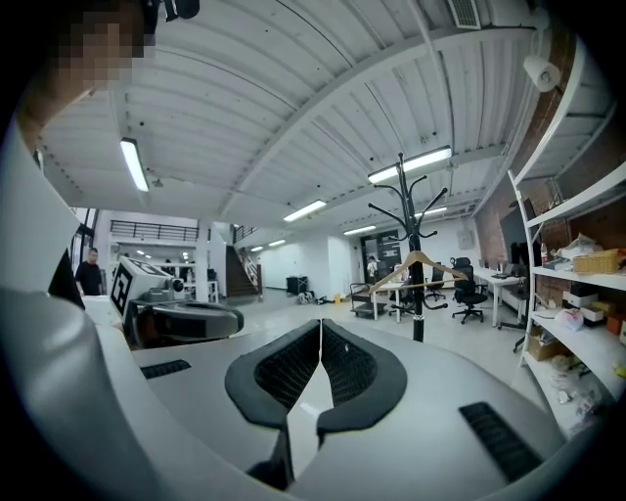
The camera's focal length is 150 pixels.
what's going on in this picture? it's a wide fisheye view of a big white workshop or office space, with a black coat stand holding a wooden hanger, shelves of stuff on the right, desks and chairs, and a couple of people in the background.
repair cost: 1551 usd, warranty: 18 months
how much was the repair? 1551 usd
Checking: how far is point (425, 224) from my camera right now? approx. 465 cm
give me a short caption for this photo fisheye view of a workshop with a coat stand
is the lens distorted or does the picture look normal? strong fisheye distortion with dark corners
